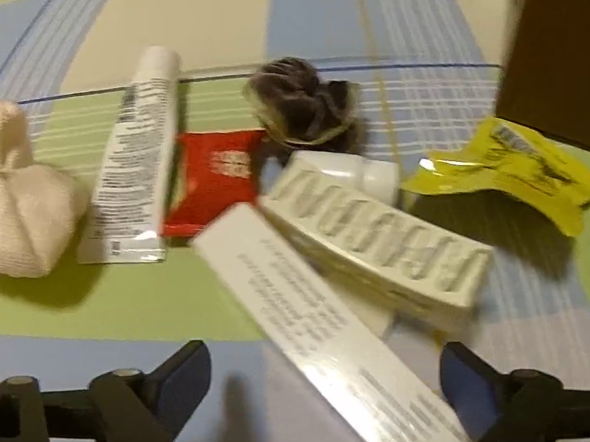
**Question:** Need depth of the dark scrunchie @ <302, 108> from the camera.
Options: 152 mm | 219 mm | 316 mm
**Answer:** 219 mm

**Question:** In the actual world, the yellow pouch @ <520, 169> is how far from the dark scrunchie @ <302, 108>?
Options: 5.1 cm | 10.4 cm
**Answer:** 10.4 cm

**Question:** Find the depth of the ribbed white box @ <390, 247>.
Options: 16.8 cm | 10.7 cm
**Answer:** 16.8 cm

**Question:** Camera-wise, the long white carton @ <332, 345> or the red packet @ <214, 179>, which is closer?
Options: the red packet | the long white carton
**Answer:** the long white carton

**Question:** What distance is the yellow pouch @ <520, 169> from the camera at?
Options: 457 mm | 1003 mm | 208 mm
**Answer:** 208 mm

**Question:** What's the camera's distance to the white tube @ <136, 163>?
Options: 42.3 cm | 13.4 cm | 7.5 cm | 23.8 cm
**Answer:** 23.8 cm

